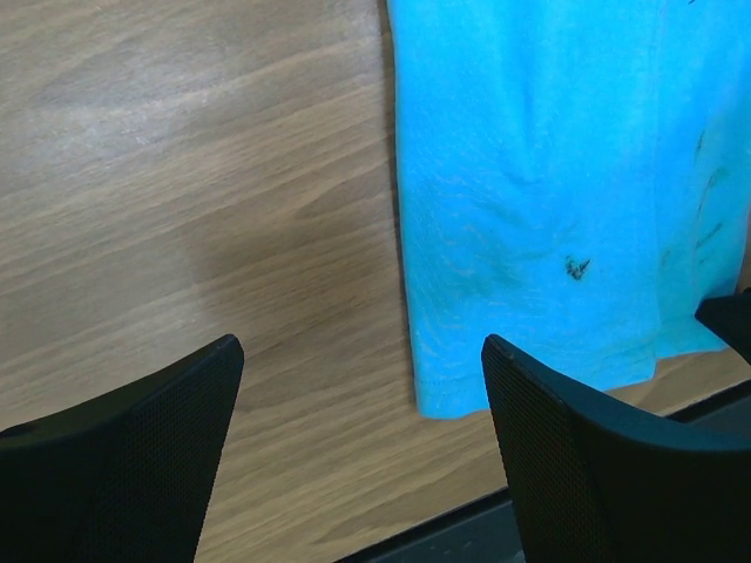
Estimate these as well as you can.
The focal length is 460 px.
Input: Align with the cloth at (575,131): left or right? Reply in plain English.
Output: Right!
Input: How far must the end effector move forward until its tips are level with the cloth? Reply in plain English.
Output: 0.092 meters from the fingertips.
